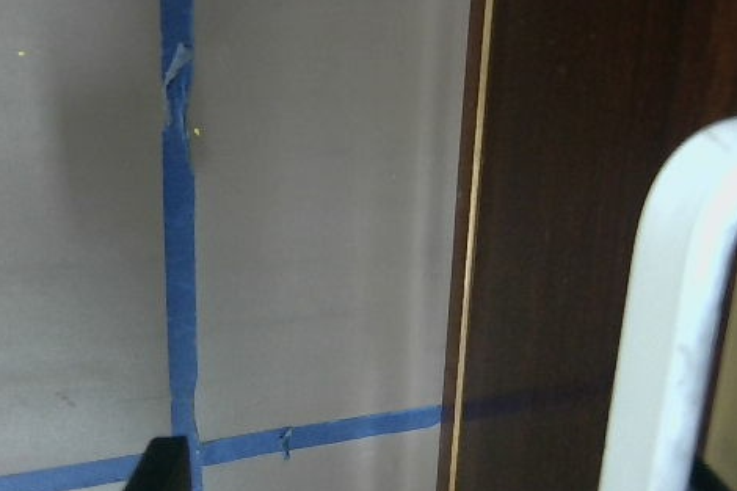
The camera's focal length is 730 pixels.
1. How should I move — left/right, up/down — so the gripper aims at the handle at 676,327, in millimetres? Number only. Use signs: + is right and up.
(+47, +35)
